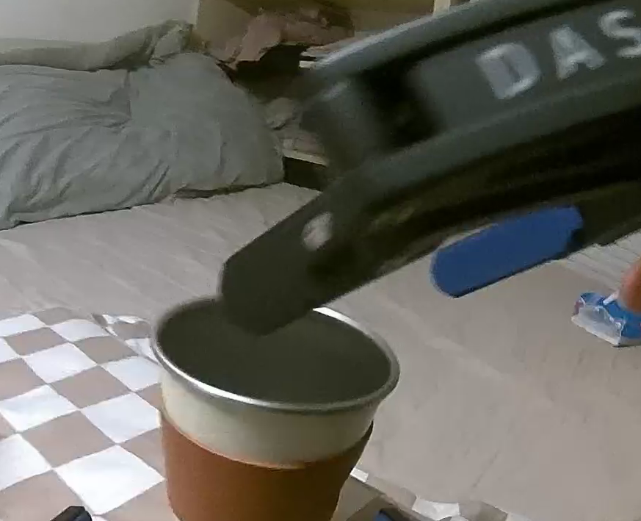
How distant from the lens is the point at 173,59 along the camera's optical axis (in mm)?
1478

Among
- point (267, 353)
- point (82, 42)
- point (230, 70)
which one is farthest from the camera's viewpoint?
point (230, 70)

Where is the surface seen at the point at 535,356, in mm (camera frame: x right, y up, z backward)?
(284, -111, -678)

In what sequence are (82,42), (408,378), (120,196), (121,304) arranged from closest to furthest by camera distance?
(408,378) < (121,304) < (120,196) < (82,42)

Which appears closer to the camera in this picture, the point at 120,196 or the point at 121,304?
the point at 121,304

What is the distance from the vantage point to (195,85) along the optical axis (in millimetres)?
1407

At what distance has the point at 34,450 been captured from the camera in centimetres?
24.1

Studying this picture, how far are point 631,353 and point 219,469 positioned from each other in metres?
0.777

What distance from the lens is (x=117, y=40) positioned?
54.94 inches

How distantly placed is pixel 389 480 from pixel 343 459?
24.8 cm

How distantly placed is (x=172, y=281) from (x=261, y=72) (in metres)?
1.043

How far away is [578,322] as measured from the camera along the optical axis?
32.44 inches

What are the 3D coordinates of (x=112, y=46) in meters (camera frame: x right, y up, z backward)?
(-0.538, 0.620, -1.375)

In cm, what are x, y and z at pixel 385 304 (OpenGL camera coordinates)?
(9.1, -6.0, -77.6)

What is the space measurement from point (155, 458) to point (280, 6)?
1750mm

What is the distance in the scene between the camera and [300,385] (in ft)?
0.563

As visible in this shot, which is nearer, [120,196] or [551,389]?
[551,389]

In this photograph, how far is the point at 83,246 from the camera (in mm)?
829

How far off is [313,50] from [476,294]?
0.944m

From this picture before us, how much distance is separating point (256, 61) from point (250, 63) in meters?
0.021

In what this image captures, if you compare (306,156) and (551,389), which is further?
(306,156)

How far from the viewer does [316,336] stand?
20.0 cm

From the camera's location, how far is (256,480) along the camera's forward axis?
15.6cm
